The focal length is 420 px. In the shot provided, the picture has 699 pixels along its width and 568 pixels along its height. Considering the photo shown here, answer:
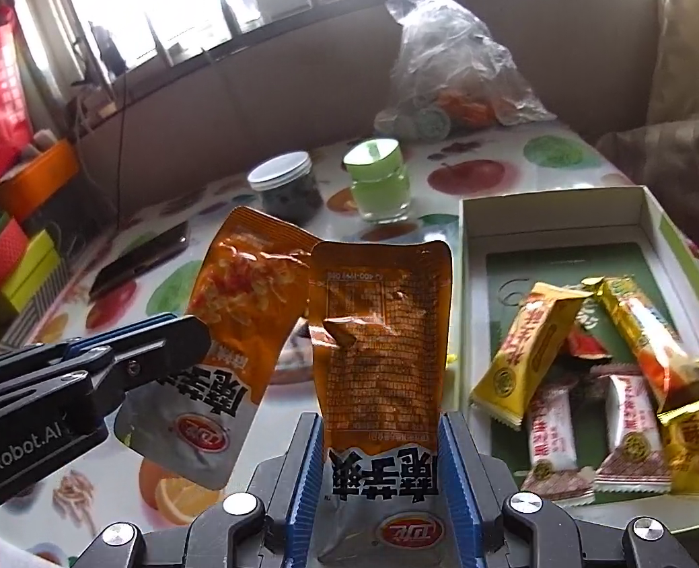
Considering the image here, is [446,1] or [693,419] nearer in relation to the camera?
[693,419]

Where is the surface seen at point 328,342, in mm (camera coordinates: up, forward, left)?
(-19, 136, 7)

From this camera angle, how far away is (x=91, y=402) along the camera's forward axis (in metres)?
0.087

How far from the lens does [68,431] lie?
80 mm

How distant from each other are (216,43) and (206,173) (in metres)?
0.236

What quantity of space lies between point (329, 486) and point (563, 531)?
0.070 meters

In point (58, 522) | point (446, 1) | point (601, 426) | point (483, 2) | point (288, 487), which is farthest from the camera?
point (483, 2)

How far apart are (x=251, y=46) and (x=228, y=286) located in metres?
0.579

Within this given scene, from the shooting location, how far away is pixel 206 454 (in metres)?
0.147

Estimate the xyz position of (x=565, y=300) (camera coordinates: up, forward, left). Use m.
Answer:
(-0.007, 0.183, -0.105)

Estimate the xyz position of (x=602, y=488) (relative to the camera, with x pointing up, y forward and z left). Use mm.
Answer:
(-83, 131, -103)

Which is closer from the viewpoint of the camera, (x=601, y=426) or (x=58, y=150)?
(x=601, y=426)

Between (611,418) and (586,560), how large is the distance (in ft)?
0.418

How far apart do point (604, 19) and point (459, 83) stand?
1.107 ft

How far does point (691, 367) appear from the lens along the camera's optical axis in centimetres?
13.0

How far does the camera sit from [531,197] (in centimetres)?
28.0

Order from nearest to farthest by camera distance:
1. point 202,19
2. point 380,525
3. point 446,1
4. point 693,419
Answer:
point 380,525
point 693,419
point 446,1
point 202,19

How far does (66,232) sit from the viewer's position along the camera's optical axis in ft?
2.165

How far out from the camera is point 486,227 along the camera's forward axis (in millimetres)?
303

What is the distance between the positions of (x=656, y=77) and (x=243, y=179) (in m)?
0.703

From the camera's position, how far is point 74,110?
65.5 cm

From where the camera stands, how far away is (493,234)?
30.5 cm

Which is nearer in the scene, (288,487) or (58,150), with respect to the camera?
(288,487)
